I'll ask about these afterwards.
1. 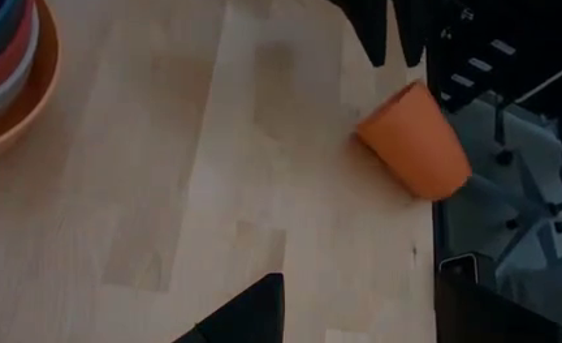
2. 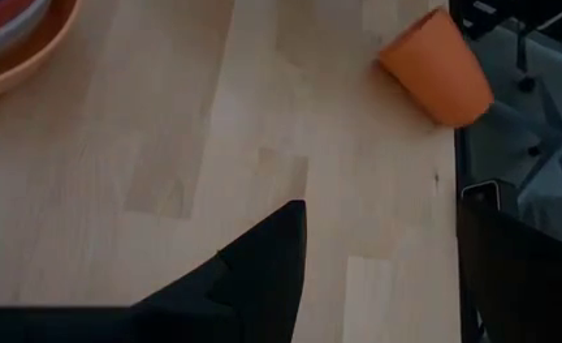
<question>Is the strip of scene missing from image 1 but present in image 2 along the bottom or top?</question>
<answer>bottom</answer>
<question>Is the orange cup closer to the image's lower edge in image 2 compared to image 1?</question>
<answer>no</answer>
